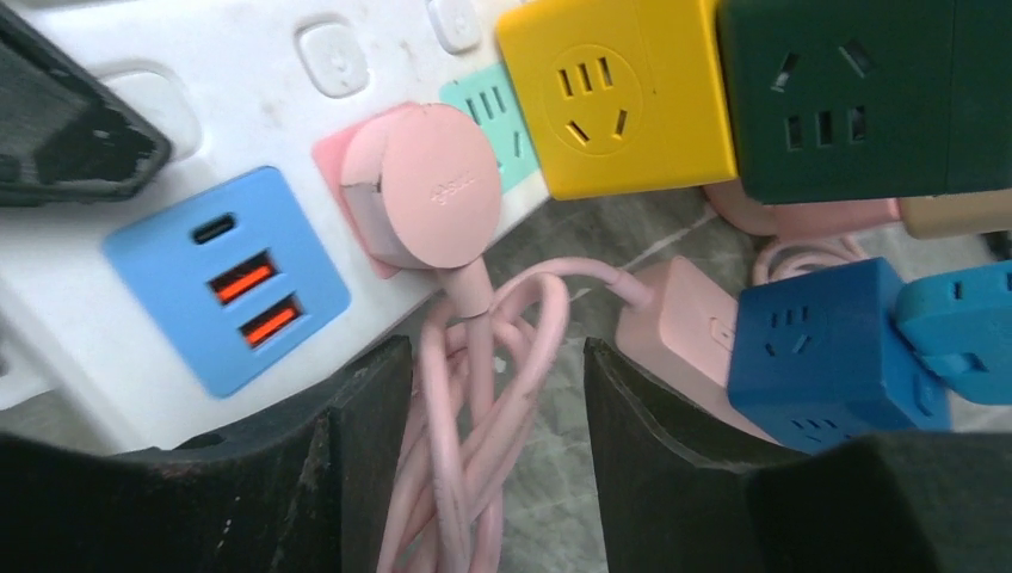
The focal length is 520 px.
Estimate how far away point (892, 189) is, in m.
0.119
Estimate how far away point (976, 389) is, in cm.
18.7
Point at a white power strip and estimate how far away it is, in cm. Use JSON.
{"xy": [239, 72], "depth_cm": 10.1}
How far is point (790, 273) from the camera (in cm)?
30.4
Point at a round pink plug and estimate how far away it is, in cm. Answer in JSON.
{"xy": [420, 185], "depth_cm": 11.2}
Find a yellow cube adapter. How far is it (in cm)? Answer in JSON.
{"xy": [609, 90], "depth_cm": 13.9}
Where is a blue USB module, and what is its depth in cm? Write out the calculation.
Position in the image: (226, 281)
Endpoints: (183, 200), (287, 352)
Size in pixels = sqrt((287 - 183)**2 + (352 - 200)**2) = 184 px
Actual size ~ 3.5 cm
Depth = focal length * actual size / size in pixels = 520 * 3.5 / 184 = 9.9 cm
